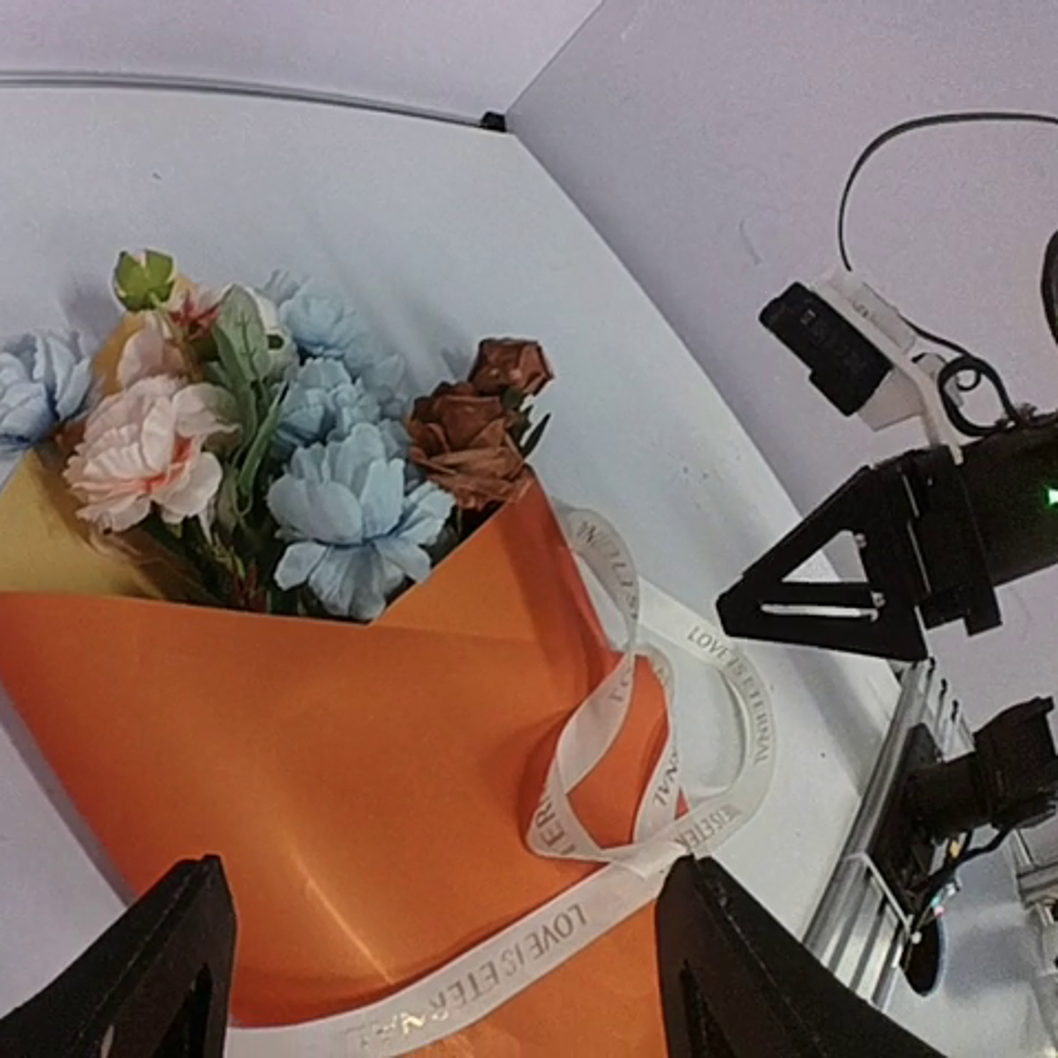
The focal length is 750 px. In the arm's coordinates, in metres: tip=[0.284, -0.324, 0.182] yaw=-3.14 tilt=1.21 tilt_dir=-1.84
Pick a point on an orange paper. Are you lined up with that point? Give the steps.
Orange paper: pixel (358, 765)
Going straight down, the gripper lands at: (150, 945)
Error right in the image ≈ 0.048 m
Error up in the image ≈ 0.066 m
Image right, in the arm's axes = (cos(yaw), sin(yaw)) = (cos(-3.14), sin(-3.14)) = (-1.000, -0.002)
Image up, in the arm's axes = (-sin(yaw), cos(yaw)) = (0.002, -1.000)
Move = error right × image right + error up × image up = 0.048 × (-1.000, -0.002) + 0.066 × (0.002, -1.000) = (-0.048, -0.066) m
New position = tip + move = (0.284, -0.324) + (-0.048, -0.066) = (0.236, -0.390) m
Length of the move = √((-0.048)² + (-0.066)²) = 0.082 m
Lined up (within 0.02 m)? 0.082 ≥ 0.02, so no
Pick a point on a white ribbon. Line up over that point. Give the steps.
White ribbon: pixel (452, 997)
Going straight down, the gripper lands at: (150, 945)
Error right in the image ≈ 0.088 m
Error up in the image ≈ -0.008 m
Image right, in the arm's axes = (cos(yaw), sin(yaw)) = (cos(-3.14), sin(-3.14)) = (-1.000, -0.002)
Image up, in the arm's axes = (-sin(yaw), cos(yaw)) = (0.002, -1.000)
Move = error right × image right + error up × image up = 0.088 × (-1.000, -0.002) + (-0.008) × (0.002, -1.000) = (-0.088, 0.008) m
New position = tip + move = (0.284, -0.324) + (-0.088, 0.008) = (0.196, -0.316) m
Length of the move = √((-0.088)² + 0.008²) = 0.088 m
Lined up before moving (within 0.02 m)? 0.088 ≥ 0.02, so no
